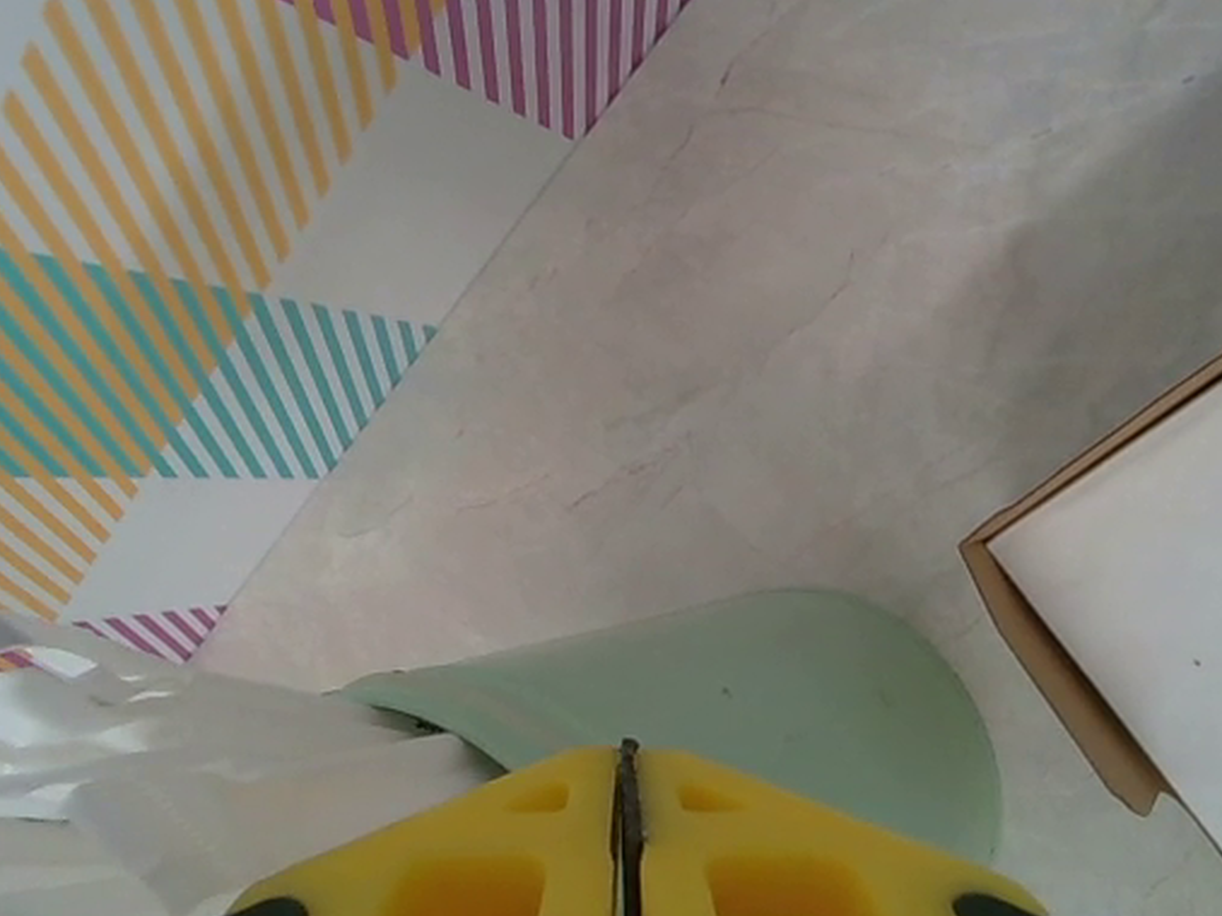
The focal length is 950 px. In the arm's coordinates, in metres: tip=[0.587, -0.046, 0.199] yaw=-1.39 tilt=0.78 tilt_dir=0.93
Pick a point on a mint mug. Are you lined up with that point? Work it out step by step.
Mint mug: at (767, 690)
Where the gripper would land, going straight down: (1018, 622)
Offset right in the picture ≈ -0.030 m
Offset up in the picture ≈ -0.007 m
Picture right, in the arm's axes = (cos(yaw), sin(yaw)) = (cos(-1.39), sin(-1.39)) = (0.180, -0.984)
Picture up, in the arm's axes = (-sin(yaw), cos(yaw)) = (0.984, 0.180)
Move = offset right × picture right + offset up × picture up = -0.030 × (0.180, -0.984) + (-0.007) × (0.984, 0.180) = (-0.012, 0.028) m
Goal = tip + move = (0.587, -0.046) + (-0.012, 0.028) = (0.575, -0.018) m
Distance to move = √((-0.012)² + 0.028²) = 0.030 m
Lined up (within 0.02 m)? 0.030 ≥ 0.02, so no
